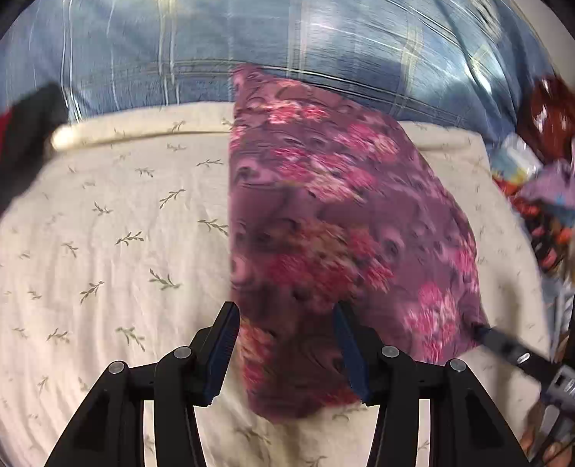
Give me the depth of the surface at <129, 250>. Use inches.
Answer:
6.7 in
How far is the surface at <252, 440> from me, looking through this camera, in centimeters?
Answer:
11.2 cm
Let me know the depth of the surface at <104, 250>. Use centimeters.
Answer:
16.4 cm
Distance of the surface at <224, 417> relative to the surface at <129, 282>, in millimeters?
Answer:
123 mm
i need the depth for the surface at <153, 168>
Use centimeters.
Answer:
22.6 cm
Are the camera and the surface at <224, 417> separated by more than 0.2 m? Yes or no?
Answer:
no
